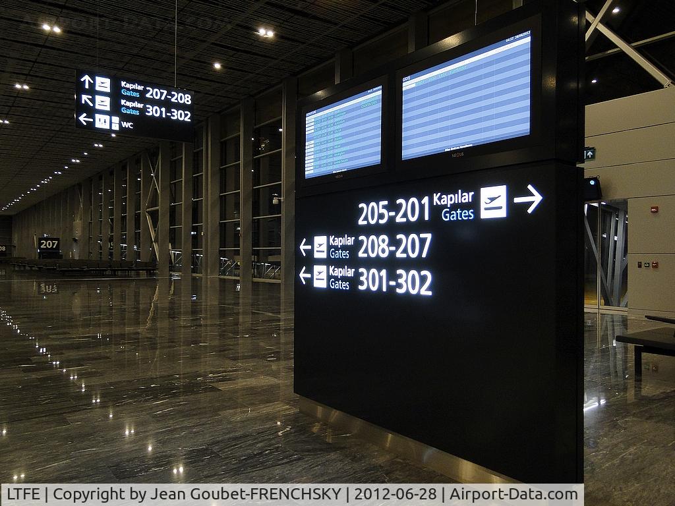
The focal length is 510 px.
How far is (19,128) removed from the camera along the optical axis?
26500 mm

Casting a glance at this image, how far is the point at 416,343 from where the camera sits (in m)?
3.17

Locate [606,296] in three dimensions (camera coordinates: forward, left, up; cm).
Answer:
(1266, -668, -109)

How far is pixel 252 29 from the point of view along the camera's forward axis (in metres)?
15.1

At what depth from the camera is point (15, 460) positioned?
3197 millimetres

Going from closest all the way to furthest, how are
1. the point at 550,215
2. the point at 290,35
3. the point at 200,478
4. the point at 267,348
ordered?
1. the point at 550,215
2. the point at 200,478
3. the point at 267,348
4. the point at 290,35

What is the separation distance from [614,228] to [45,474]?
506 inches

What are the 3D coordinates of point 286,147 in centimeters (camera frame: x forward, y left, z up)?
(1992, 199, 413)

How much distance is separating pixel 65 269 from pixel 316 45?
19.9 meters

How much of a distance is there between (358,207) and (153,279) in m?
24.4

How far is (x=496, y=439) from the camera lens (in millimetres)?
2713

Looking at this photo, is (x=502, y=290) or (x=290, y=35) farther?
(x=290, y=35)

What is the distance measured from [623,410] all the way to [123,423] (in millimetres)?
4148

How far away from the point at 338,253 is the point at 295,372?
1.19 m

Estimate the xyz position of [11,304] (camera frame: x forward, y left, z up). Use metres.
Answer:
(12.97, 8.28, -1.32)

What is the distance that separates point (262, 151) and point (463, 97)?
2035 centimetres

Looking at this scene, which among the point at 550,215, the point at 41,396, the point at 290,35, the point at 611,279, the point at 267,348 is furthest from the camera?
the point at 290,35

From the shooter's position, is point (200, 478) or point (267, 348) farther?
point (267, 348)

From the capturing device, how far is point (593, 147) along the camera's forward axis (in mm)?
12234

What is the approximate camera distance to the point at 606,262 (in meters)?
12.8

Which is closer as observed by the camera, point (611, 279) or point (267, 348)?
point (267, 348)

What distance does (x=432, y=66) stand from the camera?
3121mm

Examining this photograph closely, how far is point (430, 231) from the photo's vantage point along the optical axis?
3.07m
